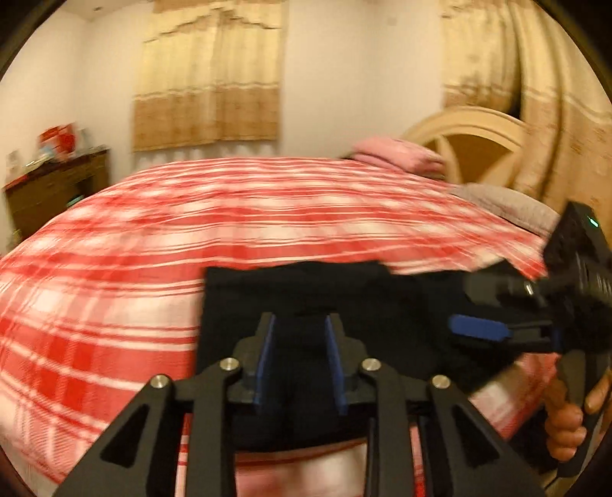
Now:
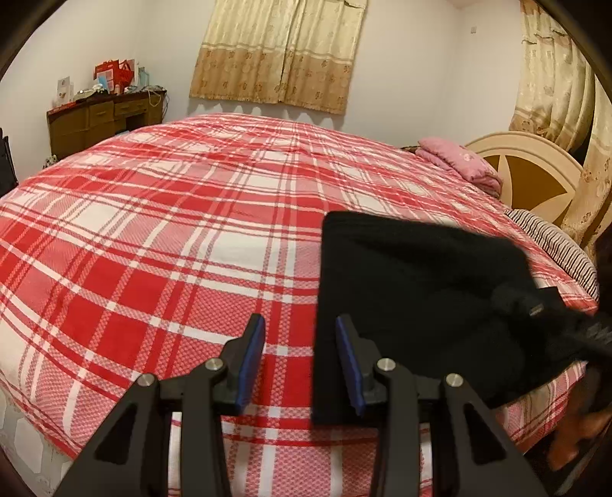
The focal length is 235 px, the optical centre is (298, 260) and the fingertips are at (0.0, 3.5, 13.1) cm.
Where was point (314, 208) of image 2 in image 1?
[212, 256]
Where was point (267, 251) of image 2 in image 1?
[166, 309]
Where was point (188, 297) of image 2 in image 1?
[112, 356]
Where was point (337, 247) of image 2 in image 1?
[212, 296]
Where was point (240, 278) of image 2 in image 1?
[146, 336]
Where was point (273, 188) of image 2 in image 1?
[185, 243]
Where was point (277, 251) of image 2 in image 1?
[174, 307]
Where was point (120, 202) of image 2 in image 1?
[63, 284]
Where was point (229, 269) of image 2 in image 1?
[139, 329]
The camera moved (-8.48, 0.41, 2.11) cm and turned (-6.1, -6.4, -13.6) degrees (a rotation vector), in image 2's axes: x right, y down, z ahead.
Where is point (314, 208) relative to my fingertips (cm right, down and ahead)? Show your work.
In image 1: (212, 256)
Lens distortion: small
Without the rotation = (212, 256) rotated by (6.1, 6.4, 13.6) degrees = (246, 215)
Shift in x = 246 - 314 = -68 px
Pixels from centre = 246 - 298 = -52 px
Depth = (focal length * move right - pixels from centre * move ahead) / shift = (235 * (-8.48) - (-52) * 2.11) / (-68) = (-1992.8 - (-109.72)) / (-68) = -1883.08 / (-68) = 27.7 cm
Right of the camera: about 1.9 cm
Down from the camera: about -6.3 cm
Offset = (right, down, depth) - fingertips = (1.9, -6.3, 27.7) - (0.0, 3.5, 13.1) = (1.9, -9.8, 14.6) cm
Between the fingers? no
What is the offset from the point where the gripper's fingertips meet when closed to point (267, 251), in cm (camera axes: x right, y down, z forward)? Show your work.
In image 1: (166, 309)
Lens distortion: too large to triangulate
Depth by eye: about 19.7 cm
Right of the camera = (x - centre x) * depth / focal length = (267 - 298) * 19.7 / 235 = -2.6 cm
Down from the camera = (y - centre y) * depth / focal length = (251 - 260) * 19.7 / 235 = -0.8 cm
Offset = (right, down, depth) - fingertips = (-2.6, -0.8, 19.7) - (0.0, 3.5, 13.1) = (-2.6, -4.3, 6.6) cm
Between the fingers? no
